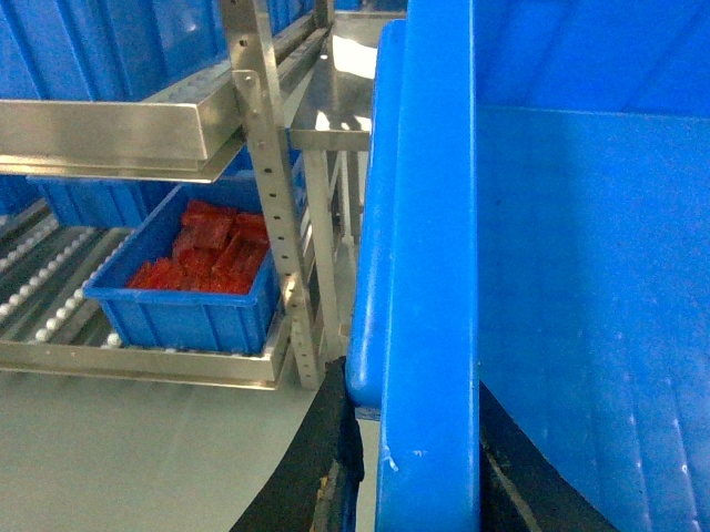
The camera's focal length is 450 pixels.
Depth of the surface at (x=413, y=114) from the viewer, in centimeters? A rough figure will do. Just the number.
9
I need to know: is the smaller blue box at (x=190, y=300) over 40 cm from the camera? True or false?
True
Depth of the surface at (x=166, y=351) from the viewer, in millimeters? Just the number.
930
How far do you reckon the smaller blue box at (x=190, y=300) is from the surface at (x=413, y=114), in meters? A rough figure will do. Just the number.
0.85
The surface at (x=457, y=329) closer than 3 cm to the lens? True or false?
False
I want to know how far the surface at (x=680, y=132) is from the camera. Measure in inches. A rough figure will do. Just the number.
11
